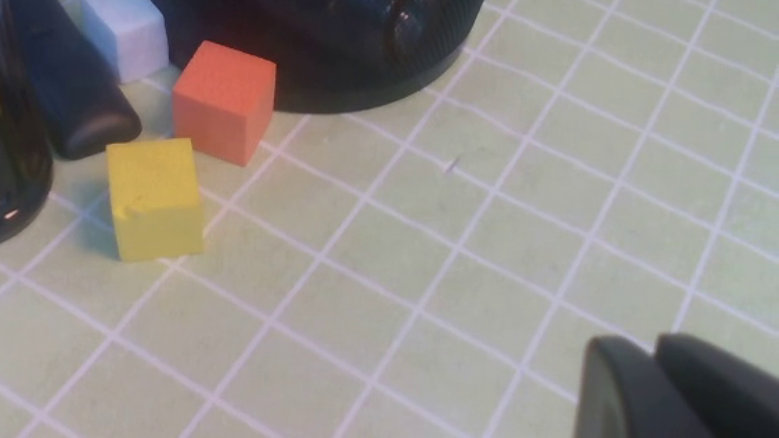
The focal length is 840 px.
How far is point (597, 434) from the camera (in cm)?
10.5
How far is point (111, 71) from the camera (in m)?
0.406
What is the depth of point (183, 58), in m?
0.419
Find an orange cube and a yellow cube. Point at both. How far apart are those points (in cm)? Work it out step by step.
Orange cube: at (223, 93), depth: about 37.5 cm
Yellow cube: at (152, 181), depth: about 34.1 cm
Offset in the image plane: about 4.9 cm
Depth offset = 37.5 - 34.1 = 3.4 cm
Total distance = sqrt(offset in the image plane^2 + depth offset^2) = sqrt(4.9^2 + 3.4^2) = 6.0 cm
